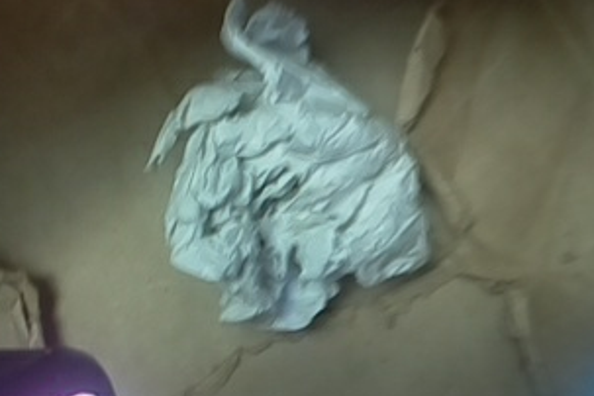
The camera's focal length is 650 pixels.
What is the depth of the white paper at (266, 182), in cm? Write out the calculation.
Actual size ~ 4.9 cm
Opposite edges: (173, 262), (362, 102)
Apparent size = sqrt((362 - 173)**2 + (262 - 102)**2) = 248 px
Depth = focal length * actual size / apparent size = 650 * 4.9 / 248 = 12.8 cm
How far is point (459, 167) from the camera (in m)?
0.156
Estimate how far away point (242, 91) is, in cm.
14.0
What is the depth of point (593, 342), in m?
0.153
